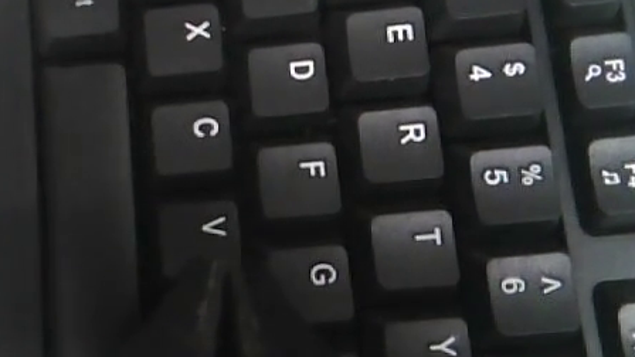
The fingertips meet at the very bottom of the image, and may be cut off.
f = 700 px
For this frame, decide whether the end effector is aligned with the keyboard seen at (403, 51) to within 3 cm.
No
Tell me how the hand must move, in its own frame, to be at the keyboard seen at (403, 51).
3.3 cm to the right; 4.5 cm up; 2.7 cm forward
